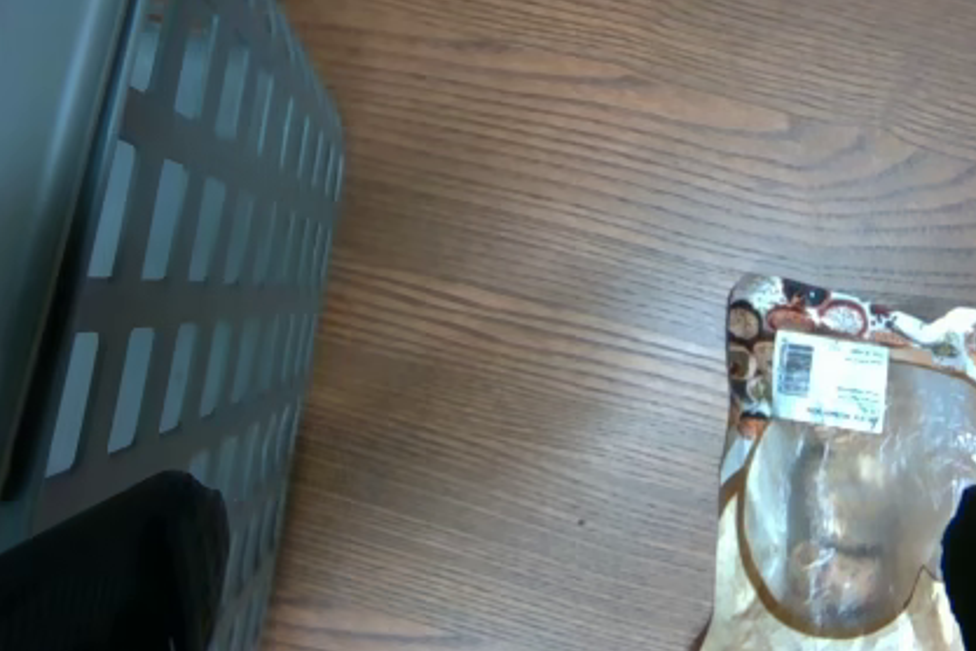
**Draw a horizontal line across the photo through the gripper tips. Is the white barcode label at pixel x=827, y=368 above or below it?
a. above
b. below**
a

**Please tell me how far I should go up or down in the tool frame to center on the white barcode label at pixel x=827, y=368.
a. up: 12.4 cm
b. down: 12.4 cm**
b

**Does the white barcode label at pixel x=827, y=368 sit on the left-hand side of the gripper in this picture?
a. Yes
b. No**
b

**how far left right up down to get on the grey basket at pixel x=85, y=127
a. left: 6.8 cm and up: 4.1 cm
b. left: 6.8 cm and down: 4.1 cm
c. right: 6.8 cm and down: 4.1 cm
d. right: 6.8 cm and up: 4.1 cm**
a

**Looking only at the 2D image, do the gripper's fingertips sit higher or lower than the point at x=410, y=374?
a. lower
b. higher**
a

